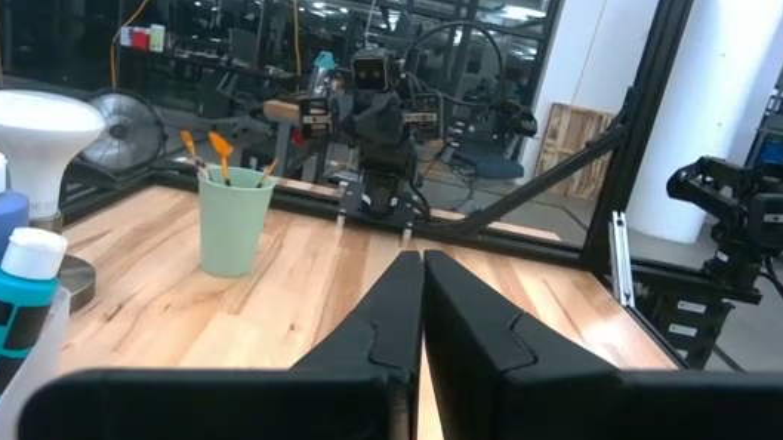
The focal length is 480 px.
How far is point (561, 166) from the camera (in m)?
0.735
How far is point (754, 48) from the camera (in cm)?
345.7
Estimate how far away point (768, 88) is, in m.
3.587
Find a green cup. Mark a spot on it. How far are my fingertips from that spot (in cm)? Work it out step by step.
Where the fingertips would meet: at (429, 270), depth ≈ 11.0 cm
Green cup: at (236, 203), depth ≈ 49.3 cm
Ahead = object depth - fingertip depth = 49.3 - 11.0 = 38.3 cm
Right of the fingertips ≈ -16.3 cm
Down from the fingertips ≈ -0.2 cm
Straight-line distance = sqrt(ahead^2 + right^2 + down^2) = sqrt(38.3^2 + (-16.3)^2 + (-0.2)^2) = 41.6 cm
